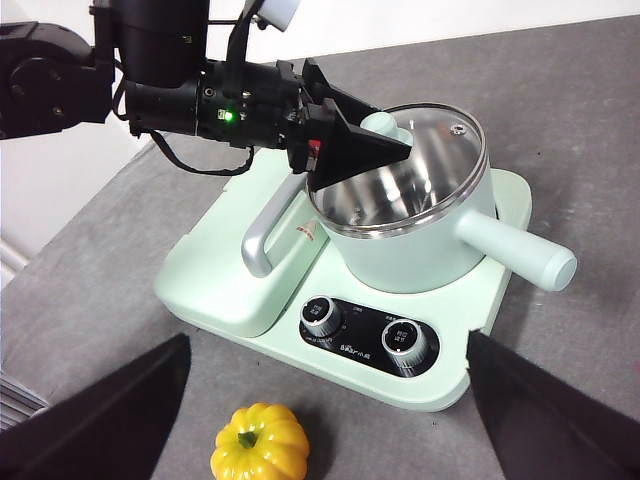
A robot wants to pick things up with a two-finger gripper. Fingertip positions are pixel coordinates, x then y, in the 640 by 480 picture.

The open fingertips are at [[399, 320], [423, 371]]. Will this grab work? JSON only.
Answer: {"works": false, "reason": "blocked"}

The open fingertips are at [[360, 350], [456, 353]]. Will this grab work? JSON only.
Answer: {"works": true}

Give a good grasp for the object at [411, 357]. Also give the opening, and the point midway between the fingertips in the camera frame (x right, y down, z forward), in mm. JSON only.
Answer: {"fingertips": [[370, 359], [446, 332]], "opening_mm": 65, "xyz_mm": [64, 86, 362]}

